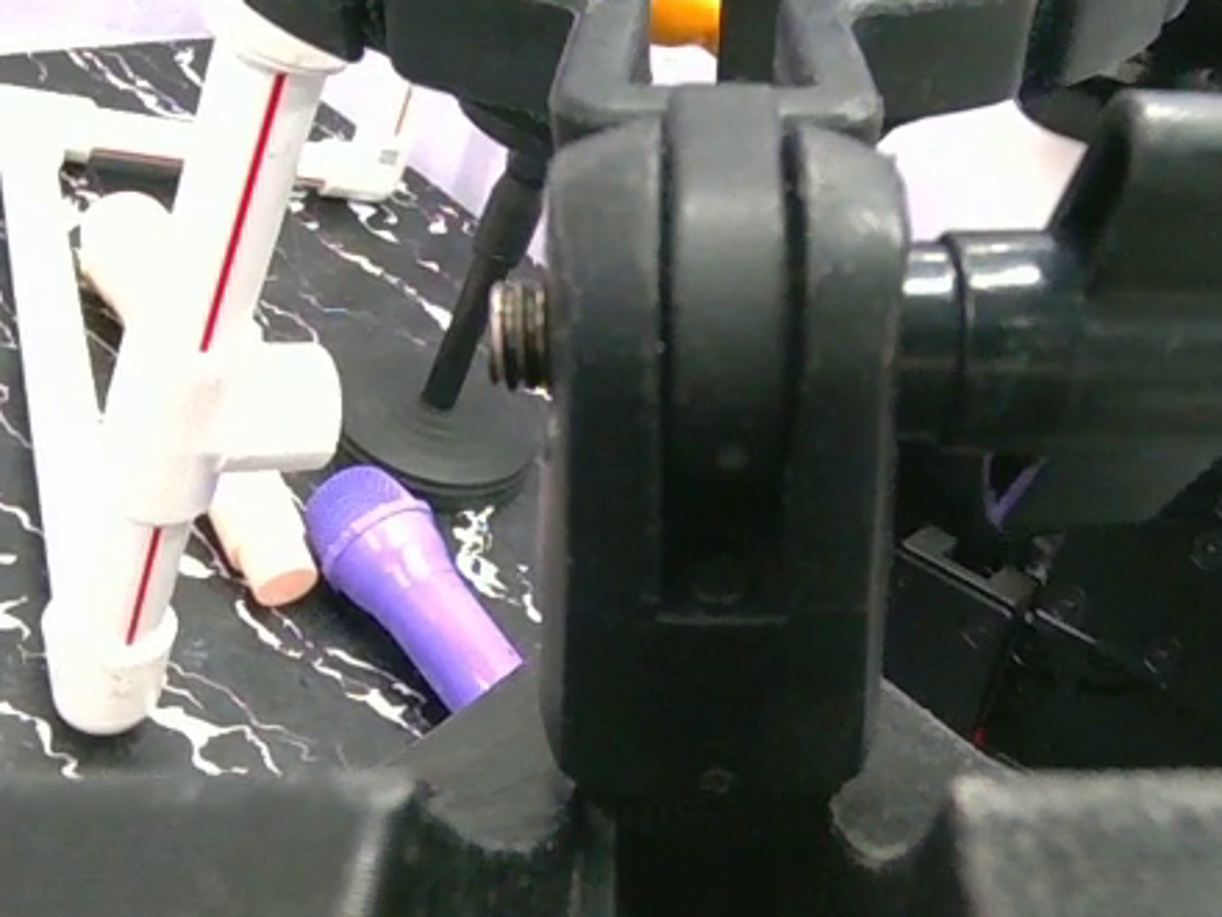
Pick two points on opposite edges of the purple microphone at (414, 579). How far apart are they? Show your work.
Physical size ≈ 3.8 cm
Endpoints: (375, 618), (445, 551)
Apparent size = sqrt((445 - 375)^2 + (618 - 551)^2) = 97 px
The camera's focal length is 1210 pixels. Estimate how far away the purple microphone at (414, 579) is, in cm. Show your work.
Distance = focal length * physical size / apparent size = 1210 * 3.8 / 97 = 47.4 cm
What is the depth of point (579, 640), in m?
0.061
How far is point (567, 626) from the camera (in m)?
0.060
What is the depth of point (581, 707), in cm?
6.2
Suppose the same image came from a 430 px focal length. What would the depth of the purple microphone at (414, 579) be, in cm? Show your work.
Distance = focal length * physical size / apparent size = 430 * 3.8 / 97 = 16.8 cm
